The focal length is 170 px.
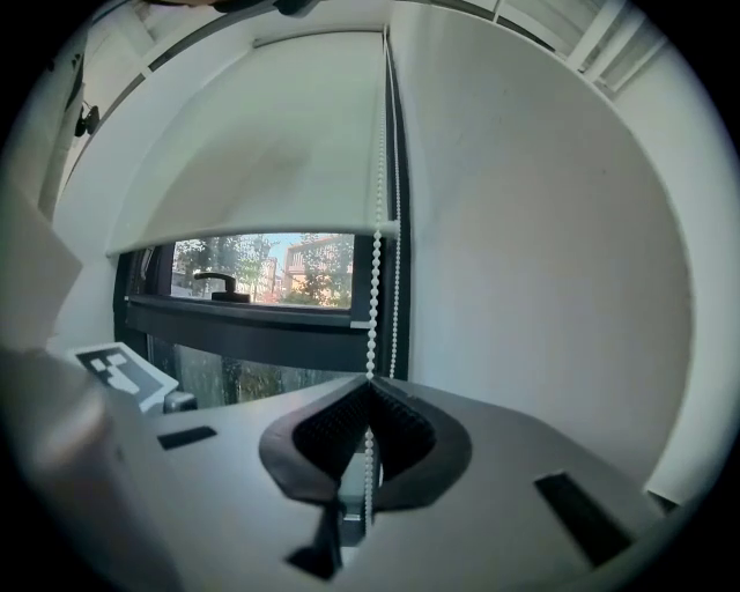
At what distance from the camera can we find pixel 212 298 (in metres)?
0.35

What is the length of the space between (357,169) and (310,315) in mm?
228

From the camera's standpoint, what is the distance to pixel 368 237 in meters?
0.27

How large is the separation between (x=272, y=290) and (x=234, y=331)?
13.4cm

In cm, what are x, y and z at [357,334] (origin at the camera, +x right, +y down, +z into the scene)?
(-2.0, 6.6, 27.1)

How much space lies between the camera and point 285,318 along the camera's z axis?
256 millimetres

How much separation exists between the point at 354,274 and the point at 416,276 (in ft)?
0.33

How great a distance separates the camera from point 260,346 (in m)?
0.26

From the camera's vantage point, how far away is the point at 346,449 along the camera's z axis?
0.251 feet

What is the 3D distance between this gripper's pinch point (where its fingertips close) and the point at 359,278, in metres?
0.17

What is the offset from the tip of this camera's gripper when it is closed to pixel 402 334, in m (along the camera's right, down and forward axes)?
(0.048, 0.001, 0.113)

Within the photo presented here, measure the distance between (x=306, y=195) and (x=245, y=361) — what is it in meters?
0.29

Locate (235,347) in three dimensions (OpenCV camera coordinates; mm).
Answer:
(-242, 97, 260)

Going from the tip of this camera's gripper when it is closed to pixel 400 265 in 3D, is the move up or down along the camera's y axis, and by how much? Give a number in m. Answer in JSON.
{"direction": "up", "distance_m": 0.090}

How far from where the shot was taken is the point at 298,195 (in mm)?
211

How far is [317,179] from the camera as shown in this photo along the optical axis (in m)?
0.21

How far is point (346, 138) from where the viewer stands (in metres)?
0.23

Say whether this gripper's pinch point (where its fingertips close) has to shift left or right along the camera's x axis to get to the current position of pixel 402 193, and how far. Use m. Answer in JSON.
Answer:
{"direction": "right", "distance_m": 0.055}

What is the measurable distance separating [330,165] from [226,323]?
1.036ft

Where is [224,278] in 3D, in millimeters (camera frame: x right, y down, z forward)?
(-349, -36, 347)

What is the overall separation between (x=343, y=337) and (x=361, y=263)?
119 mm

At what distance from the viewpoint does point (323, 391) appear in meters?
0.08
